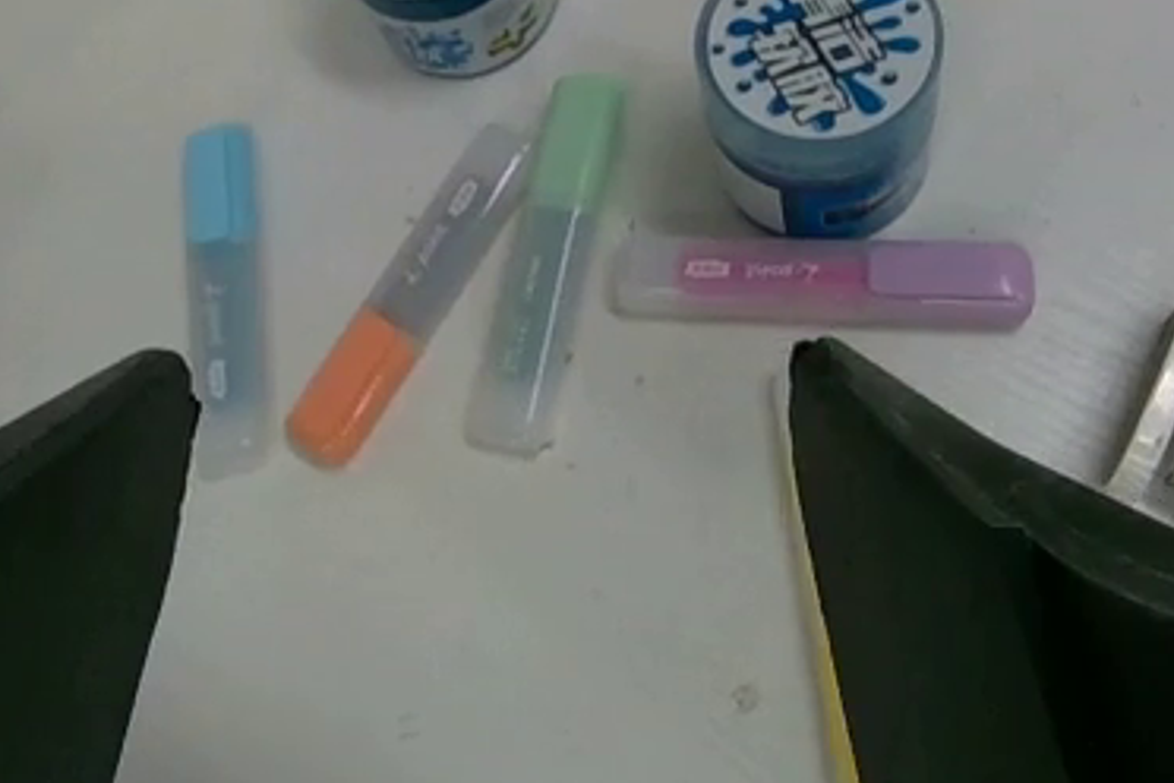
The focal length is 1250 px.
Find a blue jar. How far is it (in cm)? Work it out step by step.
Position in the image: (818, 33)
Edges: (702, 86), (935, 86)
Apparent size = 935 - 702 = 233 px
Actual size ≈ 5.8 cm
Depth = focal length * actual size / apparent size = 1250 * 5.8 / 233 = 31.1 cm
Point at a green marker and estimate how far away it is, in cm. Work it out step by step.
Position in the image: (522, 370)
Edges: (506, 448), (587, 78)
Apparent size = sqrt((587 - 506)^2 + (448 - 78)^2) = 379 px
Actual size ≈ 11.6 cm
Depth = focal length * actual size / apparent size = 1250 * 11.6 / 379 = 38.3 cm
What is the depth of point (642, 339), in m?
0.374
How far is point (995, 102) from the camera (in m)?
0.378
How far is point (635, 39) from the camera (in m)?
0.413
